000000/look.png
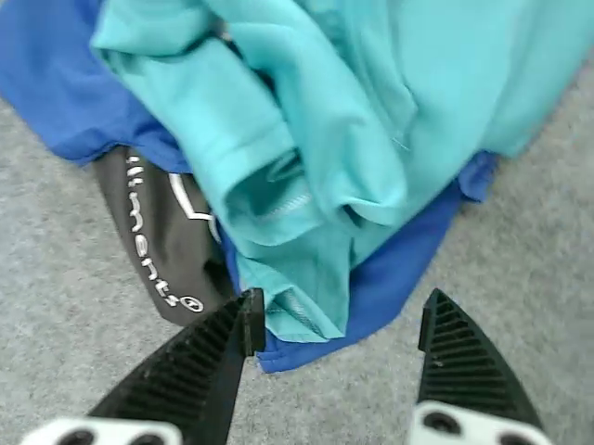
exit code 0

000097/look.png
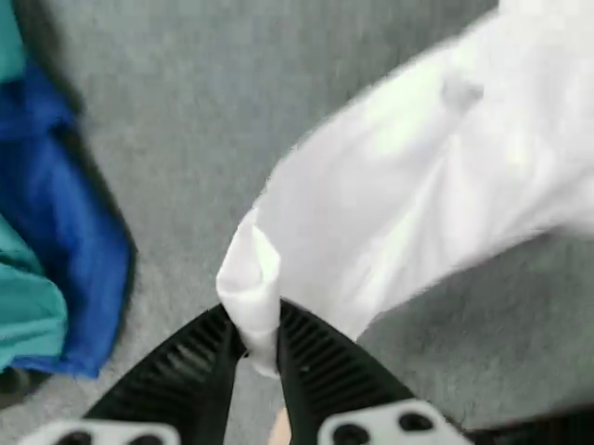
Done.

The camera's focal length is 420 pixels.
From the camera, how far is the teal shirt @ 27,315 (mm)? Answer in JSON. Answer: {"answer_mm": 208}
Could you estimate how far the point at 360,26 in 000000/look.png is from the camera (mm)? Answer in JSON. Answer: {"answer_mm": 153}
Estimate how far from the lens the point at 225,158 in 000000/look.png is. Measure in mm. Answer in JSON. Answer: {"answer_mm": 164}
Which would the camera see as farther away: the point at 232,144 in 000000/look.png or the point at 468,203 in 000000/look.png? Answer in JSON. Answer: {"answer": "point at 468,203 in 000000/look.png"}
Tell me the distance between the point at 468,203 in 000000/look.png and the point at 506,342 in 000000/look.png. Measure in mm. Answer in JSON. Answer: {"answer_mm": 89}
